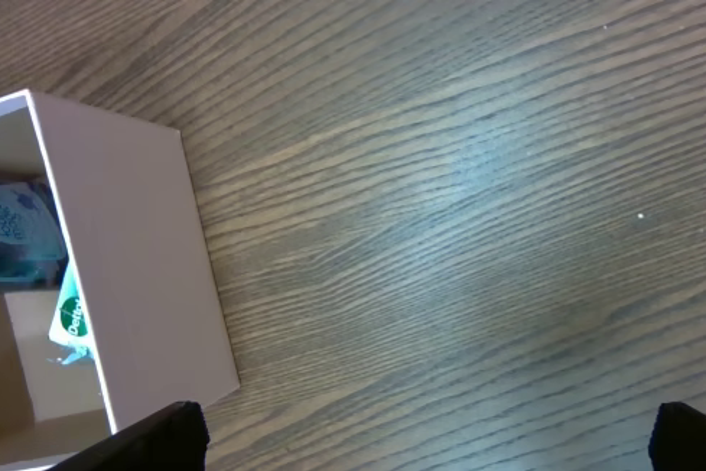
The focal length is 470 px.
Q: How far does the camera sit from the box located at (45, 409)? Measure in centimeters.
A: I'd say 36.2 centimeters.
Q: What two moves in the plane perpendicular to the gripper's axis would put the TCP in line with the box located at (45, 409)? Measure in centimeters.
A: Shift 29.5 centimeters left and 18.7 centimeters down.
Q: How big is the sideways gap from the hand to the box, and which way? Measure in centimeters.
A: Something like 29.5 centimeters left.
